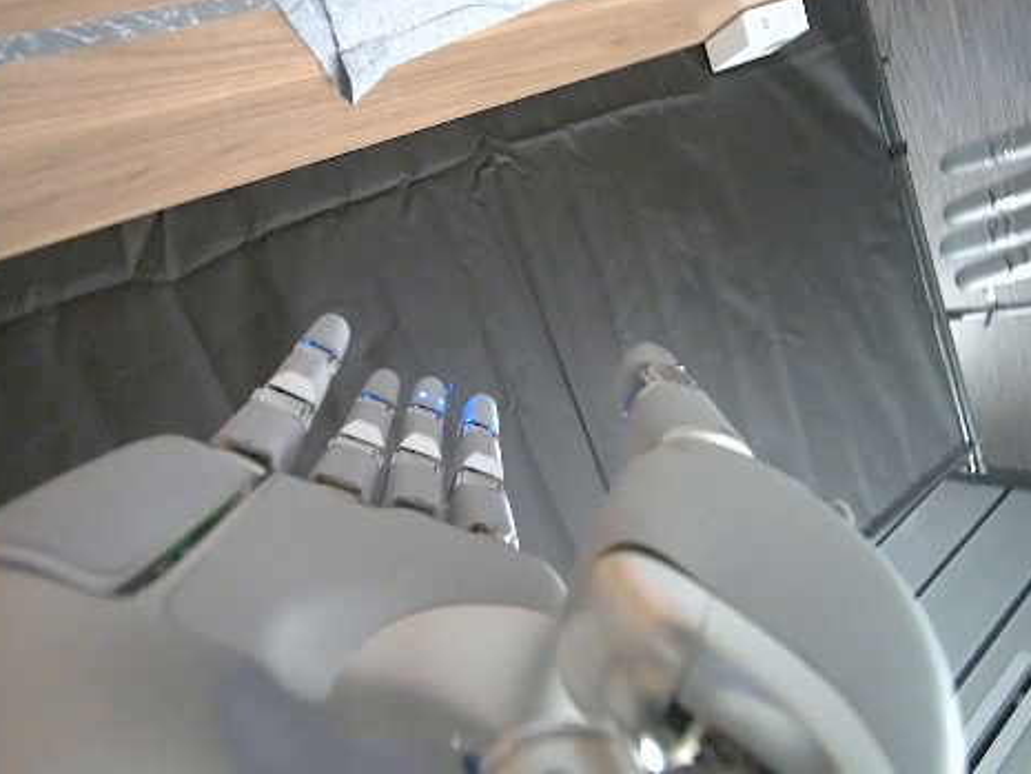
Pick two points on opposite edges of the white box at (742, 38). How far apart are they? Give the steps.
Real span ≈ 16.6 cm
Opposite edges: (707, 51), (805, 15)
Span in the image = sqrt((805 - 707)^2 + (51 - 15)^2) = 104 px
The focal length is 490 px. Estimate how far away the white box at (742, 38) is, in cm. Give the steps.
Depth = focal length * real span / span in the image = 490 * 16.6 / 104 = 78.2 cm
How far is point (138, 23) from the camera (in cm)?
26.4
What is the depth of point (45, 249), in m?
0.480
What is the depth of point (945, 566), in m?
1.249
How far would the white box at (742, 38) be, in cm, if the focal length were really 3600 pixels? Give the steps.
Depth = focal length * real span / span in the image = 3600 * 16.6 / 104 = 574.6 cm
